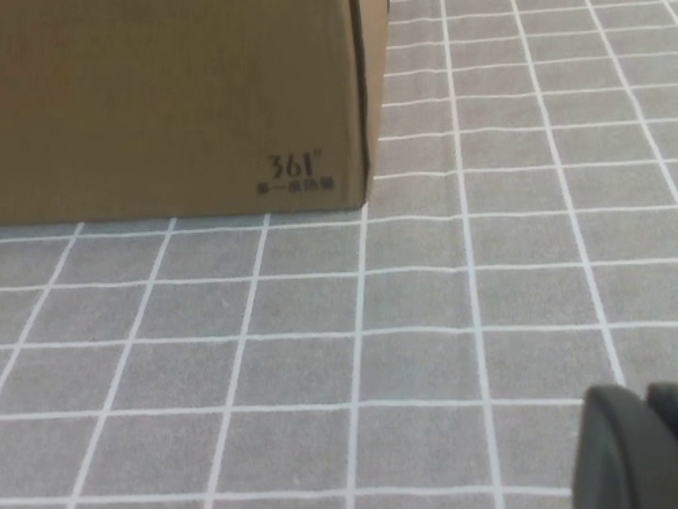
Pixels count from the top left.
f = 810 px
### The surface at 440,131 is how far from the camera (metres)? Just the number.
0.457

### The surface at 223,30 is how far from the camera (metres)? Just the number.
0.346

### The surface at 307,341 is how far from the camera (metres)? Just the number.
0.332

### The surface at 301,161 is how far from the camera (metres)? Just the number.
0.390

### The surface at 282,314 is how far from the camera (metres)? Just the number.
0.347

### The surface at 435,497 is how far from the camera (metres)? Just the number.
0.267

